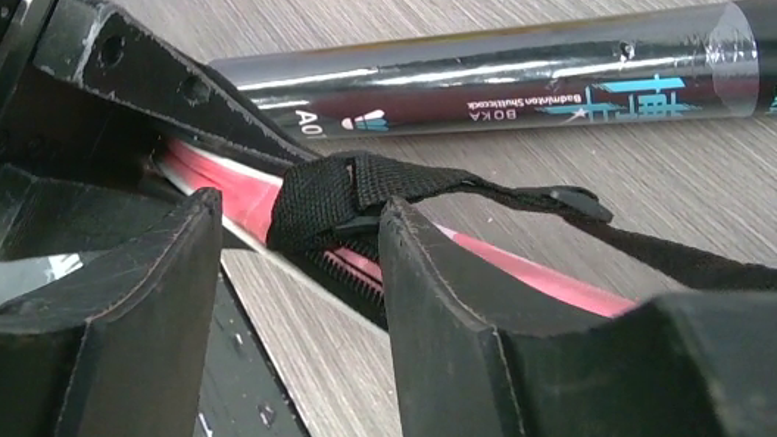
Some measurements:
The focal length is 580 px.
(1) Suppose the glossy tube gets flicked horizontally so it leaves the picture as soon as possible. Does it go left or right?
Solution: Right
(2) To get the glossy tube out of the picture by the longest sideways route, do I slide it right or left?
Solution: Left
